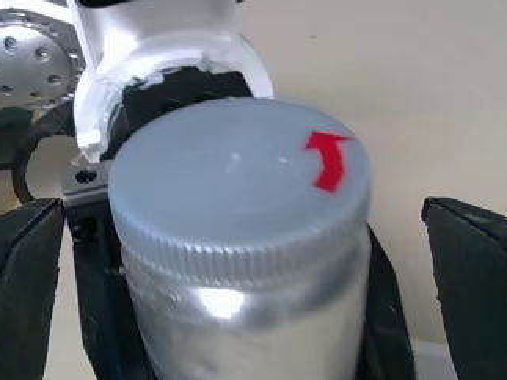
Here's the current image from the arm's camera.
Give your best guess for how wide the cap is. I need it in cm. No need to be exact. 5 cm.
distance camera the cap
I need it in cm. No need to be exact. 11 cm.
